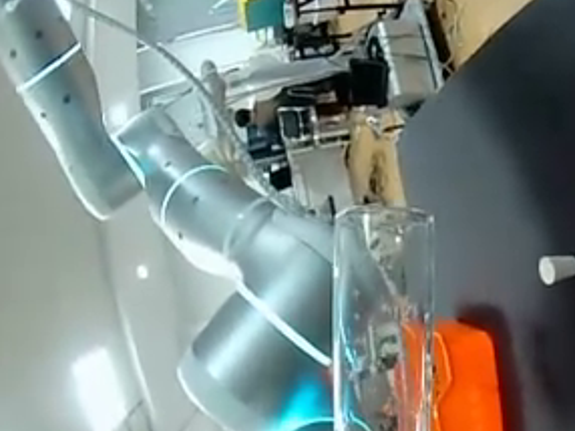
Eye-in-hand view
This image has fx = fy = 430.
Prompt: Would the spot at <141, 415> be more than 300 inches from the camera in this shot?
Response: No

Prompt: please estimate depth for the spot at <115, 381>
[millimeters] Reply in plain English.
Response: The spot at <115, 381> has a depth from the camera of 3174 millimeters.

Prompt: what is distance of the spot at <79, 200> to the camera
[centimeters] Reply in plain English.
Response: The estimated depth of the spot at <79, 200> from the camera is 347.8 centimeters.

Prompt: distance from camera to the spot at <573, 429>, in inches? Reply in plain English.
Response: Looking through the camera, the spot at <573, 429> is about 10.7 inches away.

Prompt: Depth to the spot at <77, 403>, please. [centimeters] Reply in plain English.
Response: Seen from the camera, the spot at <77, 403> lies at a depth of 250.2 centimeters.

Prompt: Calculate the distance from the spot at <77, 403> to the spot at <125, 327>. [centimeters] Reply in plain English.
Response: A straight line from the spot at <77, 403> to the spot at <125, 327> would be 116.7 centimeters long.

